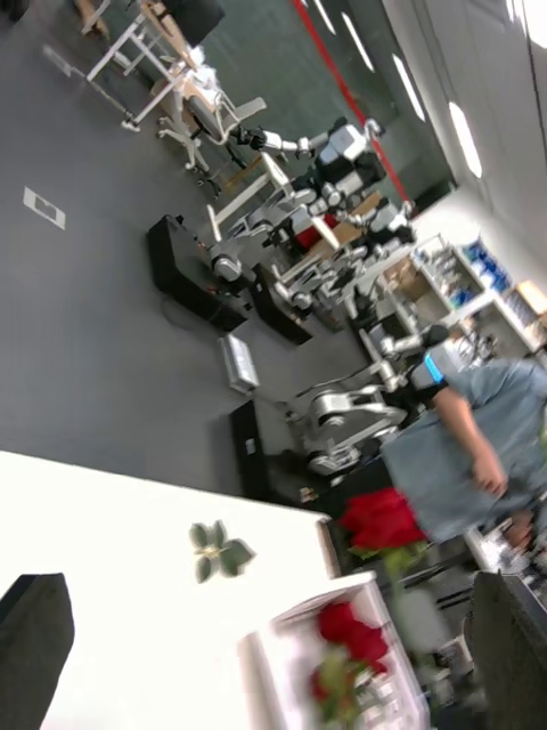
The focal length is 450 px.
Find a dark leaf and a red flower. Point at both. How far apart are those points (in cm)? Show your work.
Dark leaf: at (199, 536), depth ≈ 70.2 cm
Red flower: at (333, 622), depth ≈ 76.9 cm
Difference across the image ≈ 28.1 cm
Depth difference = 76.9 - 70.2 = 6.7 cm
Total distance = √(difference across the image² + depth difference²) = √(28.1² + 6.7²) = 28.9 cm
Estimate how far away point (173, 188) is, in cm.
388.3
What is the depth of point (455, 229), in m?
5.778
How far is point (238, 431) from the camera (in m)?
2.442
